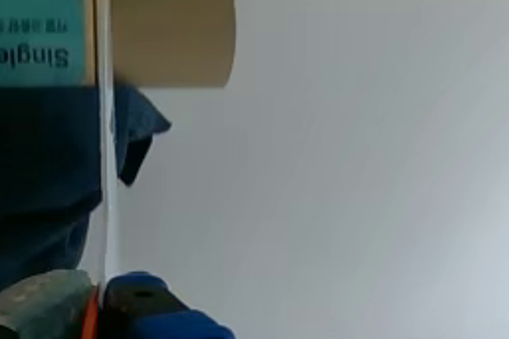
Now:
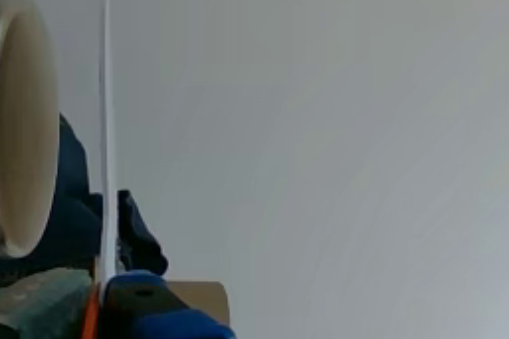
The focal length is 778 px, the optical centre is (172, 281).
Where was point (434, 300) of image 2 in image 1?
[457, 17]
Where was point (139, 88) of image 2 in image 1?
out of view
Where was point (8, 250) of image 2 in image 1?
moved
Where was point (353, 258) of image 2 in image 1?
out of view
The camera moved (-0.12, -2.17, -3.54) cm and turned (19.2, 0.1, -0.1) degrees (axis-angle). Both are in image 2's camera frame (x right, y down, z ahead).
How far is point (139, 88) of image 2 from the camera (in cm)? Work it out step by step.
Match in image 1: out of view, so can't triangulate
Depth ≈ 100.4 cm
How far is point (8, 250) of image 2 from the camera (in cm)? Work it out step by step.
Match in image 1: it moved, so can't triangulate
Depth ≈ 14.0 cm
